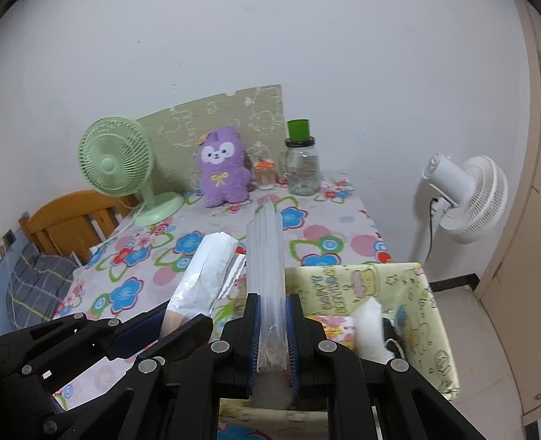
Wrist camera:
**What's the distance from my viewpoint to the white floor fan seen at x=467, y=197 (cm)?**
Depth: 48.9 centimeters.

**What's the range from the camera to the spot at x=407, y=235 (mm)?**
Its depth is about 815 millimeters.

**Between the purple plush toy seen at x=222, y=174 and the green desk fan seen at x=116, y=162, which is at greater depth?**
The purple plush toy is the more distant one.

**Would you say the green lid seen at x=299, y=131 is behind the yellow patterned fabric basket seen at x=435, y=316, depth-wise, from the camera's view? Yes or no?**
yes

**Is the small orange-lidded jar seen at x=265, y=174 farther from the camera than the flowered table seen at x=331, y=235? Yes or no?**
yes

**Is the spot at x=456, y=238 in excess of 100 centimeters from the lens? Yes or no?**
no

